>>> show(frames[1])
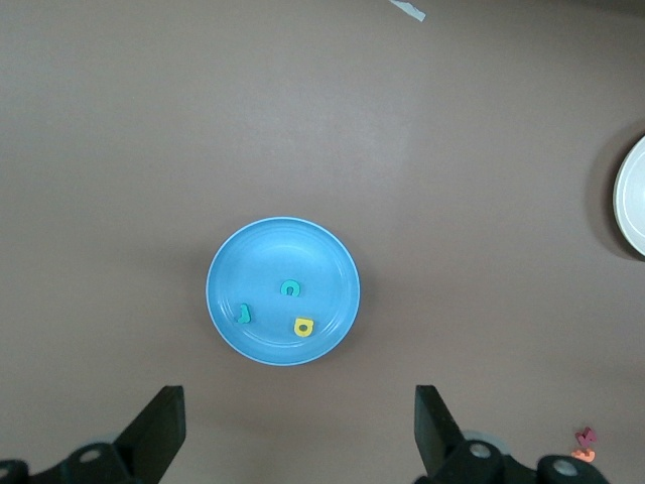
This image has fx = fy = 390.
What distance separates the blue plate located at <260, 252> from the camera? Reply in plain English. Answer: The blue plate located at <260, 252> is at a depth of 519 millimeters.
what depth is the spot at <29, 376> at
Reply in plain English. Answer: The distance between the camera and the spot at <29, 376> comes out to 533 millimeters.
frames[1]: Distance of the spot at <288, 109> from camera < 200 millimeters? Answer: No
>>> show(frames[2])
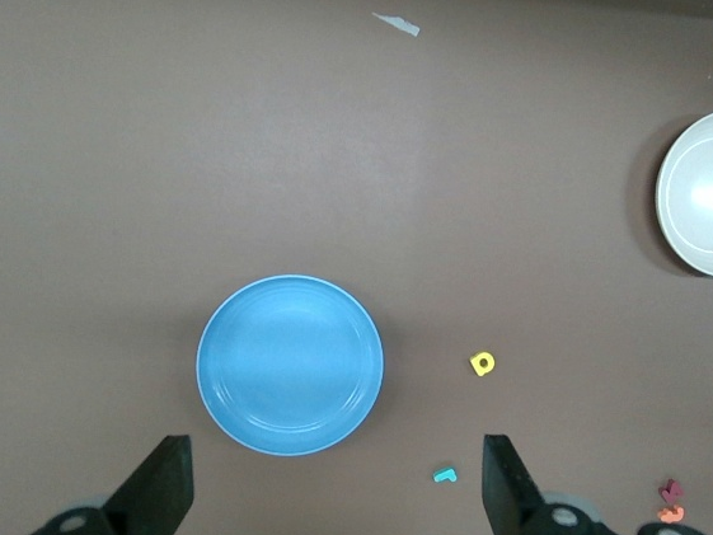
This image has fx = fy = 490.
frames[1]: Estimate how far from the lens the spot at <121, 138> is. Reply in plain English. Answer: The spot at <121, 138> has a depth from the camera of 495 millimeters.
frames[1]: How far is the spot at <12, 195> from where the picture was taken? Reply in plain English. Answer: In camera coordinates, the spot at <12, 195> has a depth of 499 millimeters.
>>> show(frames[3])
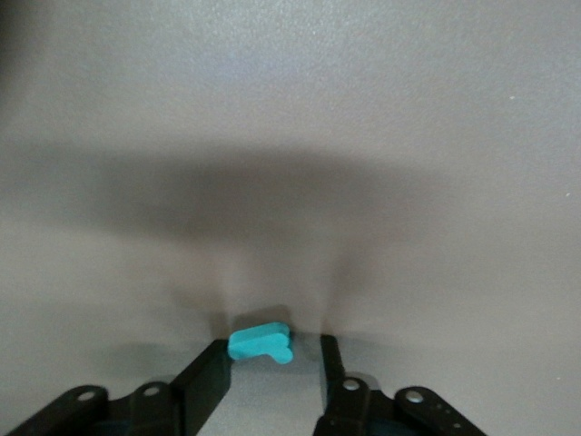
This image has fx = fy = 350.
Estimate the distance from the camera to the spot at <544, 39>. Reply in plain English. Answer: The z-distance from the camera to the spot at <544, 39> is 119 millimeters.
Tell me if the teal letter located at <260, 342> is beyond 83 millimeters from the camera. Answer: Yes
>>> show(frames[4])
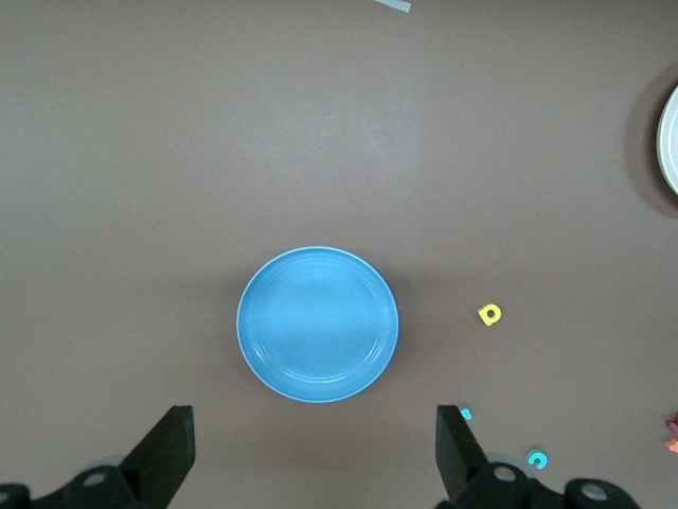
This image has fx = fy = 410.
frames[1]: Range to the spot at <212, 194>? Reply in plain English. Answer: The distance between the camera and the spot at <212, 194> comes out to 510 millimeters.
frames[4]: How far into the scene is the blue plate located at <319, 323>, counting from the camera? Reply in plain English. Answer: The estimated depth of the blue plate located at <319, 323> from the camera is 525 millimeters.
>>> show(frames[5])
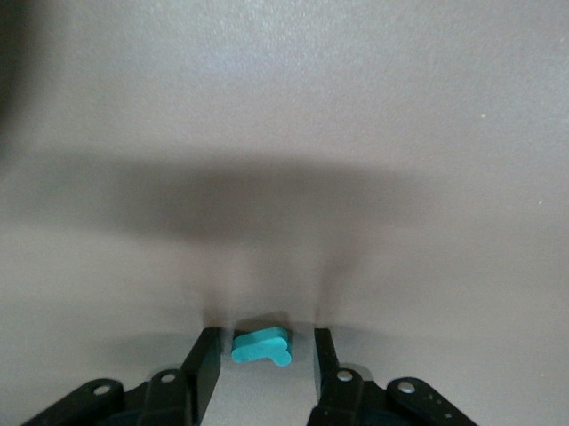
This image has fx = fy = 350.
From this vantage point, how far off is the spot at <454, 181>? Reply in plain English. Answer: Looking through the camera, the spot at <454, 181> is about 139 millimeters away.
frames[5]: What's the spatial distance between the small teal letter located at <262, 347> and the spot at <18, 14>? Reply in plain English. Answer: The Euclidean distance from the small teal letter located at <262, 347> to the spot at <18, 14> measures 147 millimeters.
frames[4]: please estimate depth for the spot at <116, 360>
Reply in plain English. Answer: Seen from the camera, the spot at <116, 360> lies at a depth of 535 millimeters.
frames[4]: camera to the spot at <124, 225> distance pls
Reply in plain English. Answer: The spot at <124, 225> has a depth from the camera of 511 millimeters.
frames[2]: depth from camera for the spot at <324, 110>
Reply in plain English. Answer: Measured from the camera, the spot at <324, 110> is 539 millimeters away.
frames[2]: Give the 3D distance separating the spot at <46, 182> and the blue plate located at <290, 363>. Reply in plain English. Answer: The estimated distance from the blue plate located at <290, 363> to the spot at <46, 182> is 321 millimeters.
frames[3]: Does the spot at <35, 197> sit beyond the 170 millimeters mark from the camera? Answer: No
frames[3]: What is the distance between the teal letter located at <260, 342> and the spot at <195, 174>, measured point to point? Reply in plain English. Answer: The 3D distance between the teal letter located at <260, 342> and the spot at <195, 174> comes to 70 millimeters.
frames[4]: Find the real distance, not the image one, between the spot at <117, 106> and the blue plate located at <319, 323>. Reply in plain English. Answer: Straight-line distance, the spot at <117, 106> to the blue plate located at <319, 323>: 362 millimeters.
